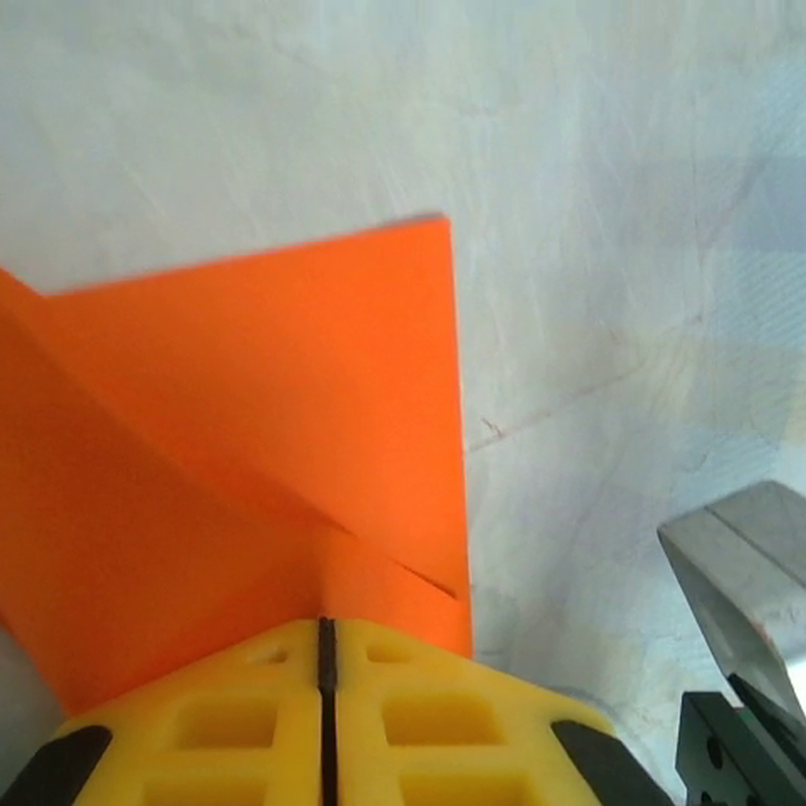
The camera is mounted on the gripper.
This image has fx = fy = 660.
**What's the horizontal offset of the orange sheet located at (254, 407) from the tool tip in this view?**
Left: 9 millimetres

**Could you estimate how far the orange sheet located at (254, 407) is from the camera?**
77 millimetres

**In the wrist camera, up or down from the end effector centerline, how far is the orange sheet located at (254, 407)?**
Up: 38 millimetres

